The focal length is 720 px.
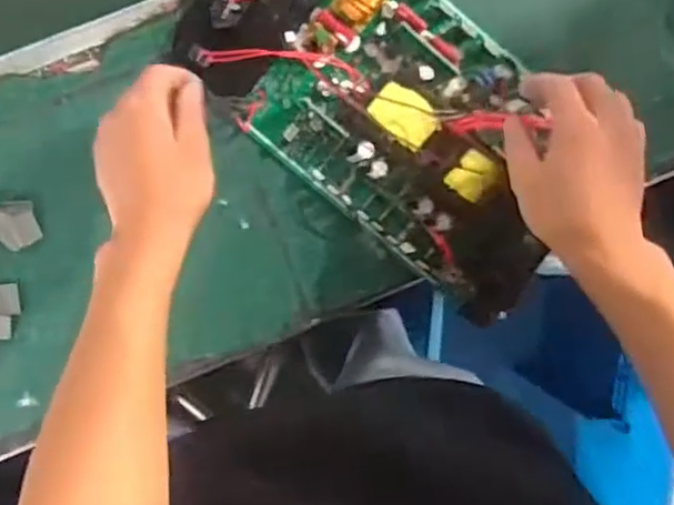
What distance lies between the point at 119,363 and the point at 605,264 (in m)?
0.292

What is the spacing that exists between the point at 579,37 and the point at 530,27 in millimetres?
43

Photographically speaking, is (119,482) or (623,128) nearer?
(119,482)

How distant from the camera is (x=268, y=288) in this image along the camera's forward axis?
23.22 inches

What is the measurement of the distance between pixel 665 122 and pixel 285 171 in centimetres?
32.4

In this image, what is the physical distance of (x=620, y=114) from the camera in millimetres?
494

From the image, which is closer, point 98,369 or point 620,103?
point 98,369

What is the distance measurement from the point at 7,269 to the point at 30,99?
133 mm

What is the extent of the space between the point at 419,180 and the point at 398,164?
21 millimetres

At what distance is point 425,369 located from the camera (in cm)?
63.1

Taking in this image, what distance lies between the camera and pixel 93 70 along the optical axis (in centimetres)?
53.6

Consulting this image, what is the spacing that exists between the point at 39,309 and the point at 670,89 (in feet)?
1.799

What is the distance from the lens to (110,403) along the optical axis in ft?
1.173

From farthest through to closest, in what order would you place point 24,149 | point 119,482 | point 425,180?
1. point 425,180
2. point 24,149
3. point 119,482

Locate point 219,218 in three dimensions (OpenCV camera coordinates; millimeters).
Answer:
(-97, -29, 577)

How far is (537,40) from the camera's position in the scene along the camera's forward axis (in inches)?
24.96

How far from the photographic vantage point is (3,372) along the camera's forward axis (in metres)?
0.552

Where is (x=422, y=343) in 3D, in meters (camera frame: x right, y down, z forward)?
(0.123, 0.132, 1.076)

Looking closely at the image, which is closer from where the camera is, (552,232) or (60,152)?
(552,232)

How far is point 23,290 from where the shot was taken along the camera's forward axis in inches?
21.64

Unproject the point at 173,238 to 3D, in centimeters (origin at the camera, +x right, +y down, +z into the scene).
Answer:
(-9.9, -0.9, 42.8)

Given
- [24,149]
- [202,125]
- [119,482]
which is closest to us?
[119,482]

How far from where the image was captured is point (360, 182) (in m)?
0.582
